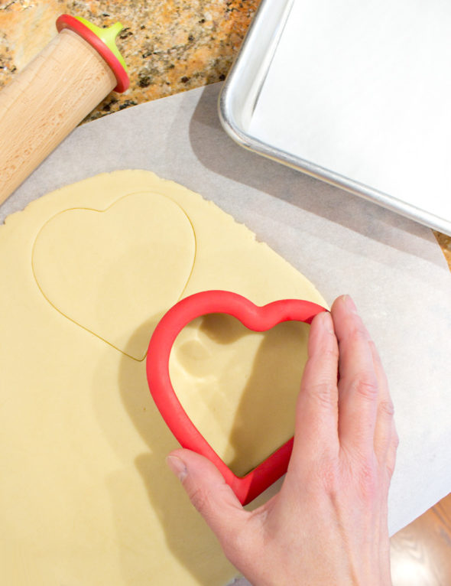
[request] Let me know the length of the red silicone ring on rolling pin.
1. 14 millimetres
2. 30 millimetres
3. 62 millimetres
[reply] 3
